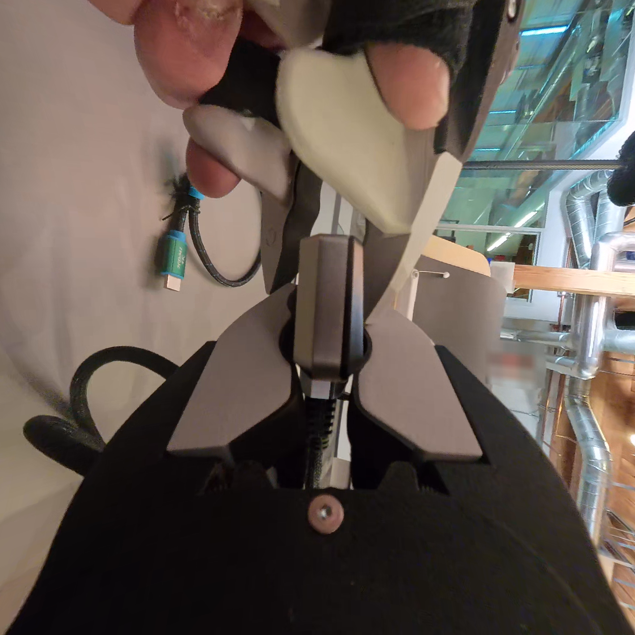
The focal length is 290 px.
> Does the spot at <167, 270> or the spot at <606, 485> sit farther from the camera?
the spot at <606, 485>
> How much farther off is the spot at <570, 388> than the spot at <239, 440> in millimetres?
3046 millimetres
> I need to know: is the spot at <559, 122> nearer the camera than the spot at <482, 588> is?
no
> What's the depth of the spot at <358, 245> in this frame in millimetres?
76 millimetres
> need distance the spot at <482, 588> to the spot at <570, 388>
(in millimetres)
4171 millimetres
